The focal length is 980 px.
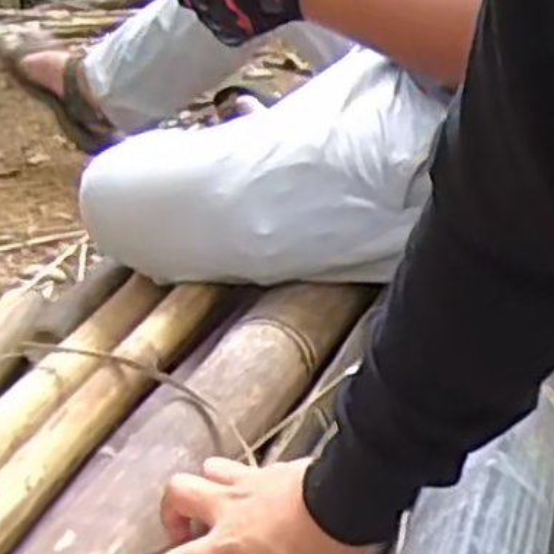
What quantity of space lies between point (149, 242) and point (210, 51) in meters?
0.548

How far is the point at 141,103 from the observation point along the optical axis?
5.163 ft

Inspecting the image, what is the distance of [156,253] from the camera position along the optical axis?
102.9 cm

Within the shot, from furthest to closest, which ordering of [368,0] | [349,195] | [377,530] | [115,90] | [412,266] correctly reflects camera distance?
[115,90]
[349,195]
[368,0]
[377,530]
[412,266]

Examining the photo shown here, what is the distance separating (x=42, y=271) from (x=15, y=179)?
17.75 inches

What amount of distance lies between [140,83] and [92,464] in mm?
817

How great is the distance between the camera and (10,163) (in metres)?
1.820

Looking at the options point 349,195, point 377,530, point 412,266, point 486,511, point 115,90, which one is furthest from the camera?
point 115,90

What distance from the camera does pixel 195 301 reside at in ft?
3.403

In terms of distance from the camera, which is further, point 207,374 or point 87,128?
point 87,128

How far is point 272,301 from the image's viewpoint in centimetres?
102.4

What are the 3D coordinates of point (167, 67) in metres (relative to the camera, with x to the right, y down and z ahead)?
(-0.167, -0.322, 1.497)

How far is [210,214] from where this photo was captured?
0.990m

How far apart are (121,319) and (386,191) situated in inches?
12.68

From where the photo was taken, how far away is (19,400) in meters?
0.931

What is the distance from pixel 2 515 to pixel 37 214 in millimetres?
872

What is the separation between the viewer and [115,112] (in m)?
1.594

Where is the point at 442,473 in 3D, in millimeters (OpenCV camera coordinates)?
(82, 96, 489)

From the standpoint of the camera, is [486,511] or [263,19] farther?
[263,19]

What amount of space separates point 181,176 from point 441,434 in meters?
0.601

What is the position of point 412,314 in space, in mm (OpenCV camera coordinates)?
(60, 16, 435)

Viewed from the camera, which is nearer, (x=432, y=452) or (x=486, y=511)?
(x=432, y=452)

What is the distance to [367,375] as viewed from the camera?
1.604ft
